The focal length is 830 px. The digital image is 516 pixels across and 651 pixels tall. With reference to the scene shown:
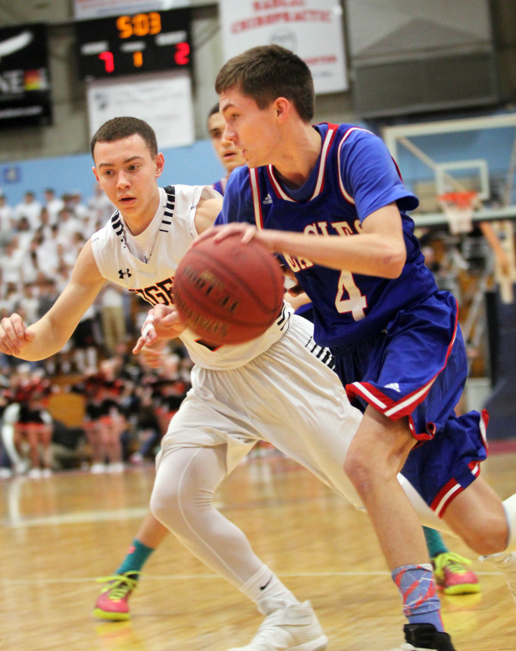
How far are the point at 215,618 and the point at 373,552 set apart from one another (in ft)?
5.17

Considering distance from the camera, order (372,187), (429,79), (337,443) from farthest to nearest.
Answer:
(429,79) → (337,443) → (372,187)

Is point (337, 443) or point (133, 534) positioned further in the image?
point (133, 534)

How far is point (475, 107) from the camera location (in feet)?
51.5

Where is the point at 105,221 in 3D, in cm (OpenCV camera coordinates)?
(-303, -207, 1638)

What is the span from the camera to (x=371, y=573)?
4371 mm

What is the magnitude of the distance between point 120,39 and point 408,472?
16.0 m

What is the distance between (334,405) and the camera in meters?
3.41

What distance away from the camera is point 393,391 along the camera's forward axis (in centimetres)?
252

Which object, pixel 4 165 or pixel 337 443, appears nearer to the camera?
pixel 337 443

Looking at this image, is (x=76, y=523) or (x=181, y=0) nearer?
(x=76, y=523)

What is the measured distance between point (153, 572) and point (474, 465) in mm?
2688

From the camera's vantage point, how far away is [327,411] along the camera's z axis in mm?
3377

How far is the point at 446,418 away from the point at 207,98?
15.6 metres

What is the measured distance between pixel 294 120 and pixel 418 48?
13917 millimetres

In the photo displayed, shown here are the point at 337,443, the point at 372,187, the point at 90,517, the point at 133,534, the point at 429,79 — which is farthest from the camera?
the point at 429,79

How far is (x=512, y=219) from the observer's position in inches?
548

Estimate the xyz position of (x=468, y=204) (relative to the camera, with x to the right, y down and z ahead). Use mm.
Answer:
(3532, -2033, 13859)

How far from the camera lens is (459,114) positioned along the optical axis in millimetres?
15898

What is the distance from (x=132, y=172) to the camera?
339 centimetres

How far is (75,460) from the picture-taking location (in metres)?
14.3

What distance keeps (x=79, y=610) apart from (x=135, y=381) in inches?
398

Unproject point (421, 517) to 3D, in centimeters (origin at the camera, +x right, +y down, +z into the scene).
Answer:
(59, 70, 300)
